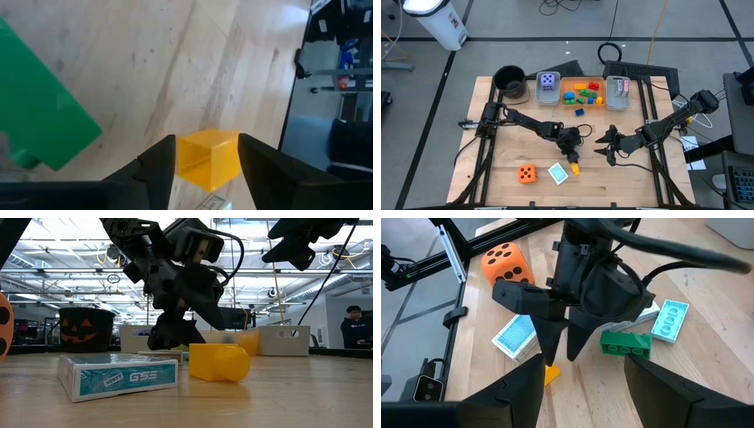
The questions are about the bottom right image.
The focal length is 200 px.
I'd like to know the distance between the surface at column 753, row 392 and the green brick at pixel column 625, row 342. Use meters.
~0.14 m
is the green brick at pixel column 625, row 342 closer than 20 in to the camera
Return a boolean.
true
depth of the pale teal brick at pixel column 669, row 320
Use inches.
~11 in
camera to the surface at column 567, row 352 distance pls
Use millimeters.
~282 mm
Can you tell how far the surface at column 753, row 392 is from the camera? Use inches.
~8 in
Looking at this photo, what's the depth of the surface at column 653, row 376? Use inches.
~3 in
